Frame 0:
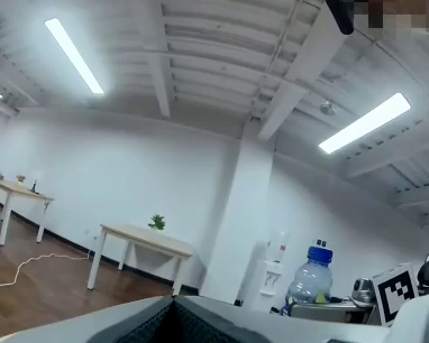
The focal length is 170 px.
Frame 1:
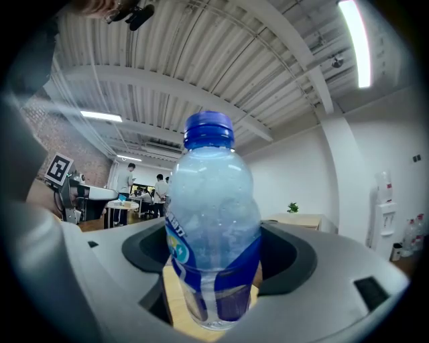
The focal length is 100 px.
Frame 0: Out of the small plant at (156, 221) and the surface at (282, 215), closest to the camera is the small plant at (156, 221).
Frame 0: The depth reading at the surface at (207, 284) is 210 centimetres.
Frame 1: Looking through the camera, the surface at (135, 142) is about 357 centimetres away.
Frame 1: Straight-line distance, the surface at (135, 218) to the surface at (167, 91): 398 centimetres.
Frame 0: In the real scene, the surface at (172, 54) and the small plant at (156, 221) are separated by 189 centimetres, point to point.
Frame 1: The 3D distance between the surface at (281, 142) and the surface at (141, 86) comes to 327 centimetres.
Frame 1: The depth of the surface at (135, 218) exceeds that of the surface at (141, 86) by 174 centimetres.
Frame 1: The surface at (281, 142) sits 236 centimetres from the camera.
